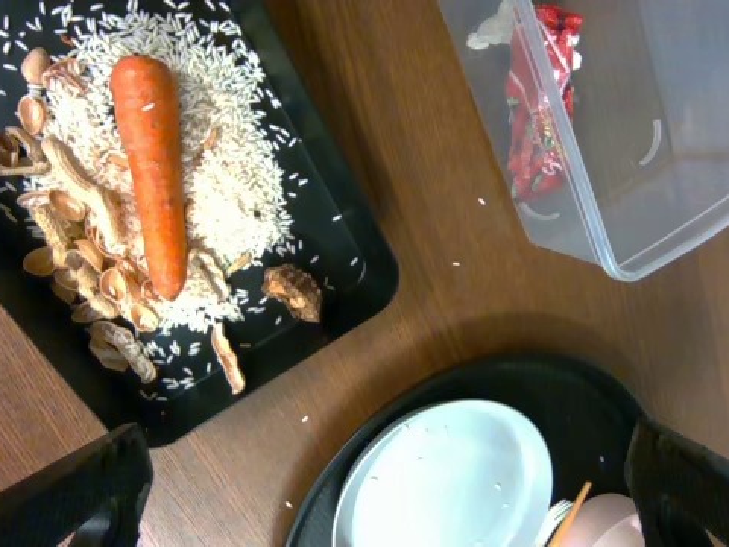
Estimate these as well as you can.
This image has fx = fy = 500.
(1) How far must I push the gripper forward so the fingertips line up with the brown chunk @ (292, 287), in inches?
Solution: ~7.9 inches
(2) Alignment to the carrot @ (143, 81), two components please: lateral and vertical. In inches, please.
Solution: left: 5.0 inches, up: 2.0 inches
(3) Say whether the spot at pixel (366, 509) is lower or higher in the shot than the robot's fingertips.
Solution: lower
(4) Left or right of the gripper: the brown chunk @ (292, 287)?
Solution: left
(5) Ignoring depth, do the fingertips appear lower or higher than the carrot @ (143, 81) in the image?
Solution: lower
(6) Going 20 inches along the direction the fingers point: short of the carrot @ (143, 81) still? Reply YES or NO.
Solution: NO
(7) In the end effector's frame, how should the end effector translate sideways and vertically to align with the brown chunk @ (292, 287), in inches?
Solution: left: 2.5 inches, down: 2.8 inches
